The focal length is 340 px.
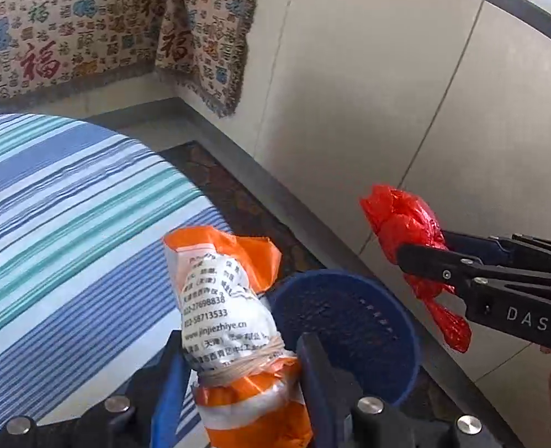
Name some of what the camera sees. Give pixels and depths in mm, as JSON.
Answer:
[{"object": "desk", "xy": [27, 265], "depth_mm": 193}, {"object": "upright orange bag", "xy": [234, 332], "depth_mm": 103}]

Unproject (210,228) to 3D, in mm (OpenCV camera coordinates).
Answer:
(-26, 2, 136)

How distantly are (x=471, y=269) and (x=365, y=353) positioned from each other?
1.643ft

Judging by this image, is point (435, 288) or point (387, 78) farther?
point (387, 78)

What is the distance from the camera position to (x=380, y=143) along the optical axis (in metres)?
0.64

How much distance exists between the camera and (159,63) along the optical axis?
3.001 feet

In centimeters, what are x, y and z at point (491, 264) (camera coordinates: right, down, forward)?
(13.0, 2.1, 17.3)

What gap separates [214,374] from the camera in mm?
99

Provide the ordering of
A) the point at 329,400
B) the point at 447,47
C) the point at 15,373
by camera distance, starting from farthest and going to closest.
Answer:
1. the point at 447,47
2. the point at 15,373
3. the point at 329,400

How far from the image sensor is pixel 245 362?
10.1 centimetres

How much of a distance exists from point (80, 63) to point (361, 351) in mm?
1045

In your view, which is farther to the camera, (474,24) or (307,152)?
(307,152)

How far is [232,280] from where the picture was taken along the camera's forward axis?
11.6cm

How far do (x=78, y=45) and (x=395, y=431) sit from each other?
1.07 meters

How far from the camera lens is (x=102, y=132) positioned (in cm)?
32.6

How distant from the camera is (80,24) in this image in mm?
716

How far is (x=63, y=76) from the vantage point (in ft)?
2.58

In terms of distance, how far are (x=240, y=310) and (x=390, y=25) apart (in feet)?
1.99
